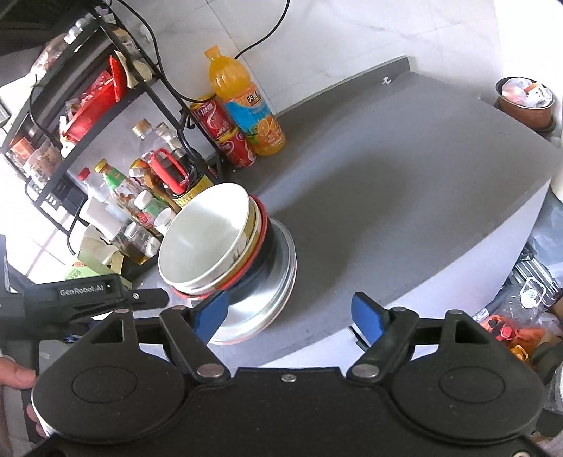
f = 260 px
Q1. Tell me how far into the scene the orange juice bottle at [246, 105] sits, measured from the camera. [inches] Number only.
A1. 19.5

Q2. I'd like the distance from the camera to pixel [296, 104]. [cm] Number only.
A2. 61.1

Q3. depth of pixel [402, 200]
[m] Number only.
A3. 0.382

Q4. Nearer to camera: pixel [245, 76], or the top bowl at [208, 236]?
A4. top bowl at [208, 236]

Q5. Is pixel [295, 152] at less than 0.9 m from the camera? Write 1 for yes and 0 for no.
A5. 1

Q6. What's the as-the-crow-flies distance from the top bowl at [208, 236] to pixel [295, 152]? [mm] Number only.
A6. 299

